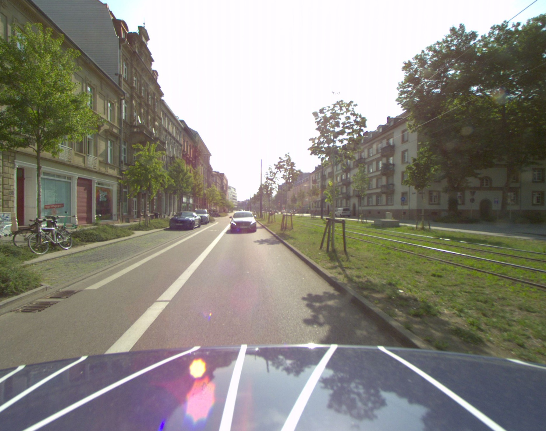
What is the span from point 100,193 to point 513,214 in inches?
1732

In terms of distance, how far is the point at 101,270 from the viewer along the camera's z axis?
714cm

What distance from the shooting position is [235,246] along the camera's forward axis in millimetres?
11977

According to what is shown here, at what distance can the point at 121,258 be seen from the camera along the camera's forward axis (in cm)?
885

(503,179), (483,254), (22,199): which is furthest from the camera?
(503,179)

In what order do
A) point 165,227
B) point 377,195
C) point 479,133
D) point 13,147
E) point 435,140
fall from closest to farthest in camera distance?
point 13,147 < point 165,227 < point 479,133 < point 435,140 < point 377,195

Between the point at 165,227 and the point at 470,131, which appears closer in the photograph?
the point at 165,227

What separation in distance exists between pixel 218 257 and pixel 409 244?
8848mm

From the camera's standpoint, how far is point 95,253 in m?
9.41

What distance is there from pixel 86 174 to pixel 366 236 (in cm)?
1940

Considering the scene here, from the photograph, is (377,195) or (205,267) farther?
(377,195)

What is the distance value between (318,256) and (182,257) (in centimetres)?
472

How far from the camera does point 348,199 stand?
215 feet

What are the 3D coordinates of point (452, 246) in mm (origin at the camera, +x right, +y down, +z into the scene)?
(7402, 1311, 12159)

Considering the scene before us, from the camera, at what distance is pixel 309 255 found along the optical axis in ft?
28.5

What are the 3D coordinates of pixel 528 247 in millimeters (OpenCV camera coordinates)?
(10632, 1340, 12583)

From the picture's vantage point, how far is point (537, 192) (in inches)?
1640

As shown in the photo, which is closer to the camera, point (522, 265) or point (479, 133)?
point (522, 265)

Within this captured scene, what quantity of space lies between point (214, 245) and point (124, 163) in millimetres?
17090

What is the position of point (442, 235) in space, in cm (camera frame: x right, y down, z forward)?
(961, 116, 1661)

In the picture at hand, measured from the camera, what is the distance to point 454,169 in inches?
1275

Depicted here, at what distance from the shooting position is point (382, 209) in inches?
1950

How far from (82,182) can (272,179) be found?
1720 cm
